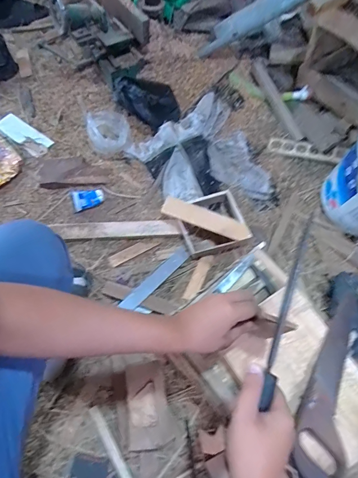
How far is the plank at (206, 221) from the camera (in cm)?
94.1
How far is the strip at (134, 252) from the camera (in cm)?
98.5
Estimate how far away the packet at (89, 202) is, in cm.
101.9
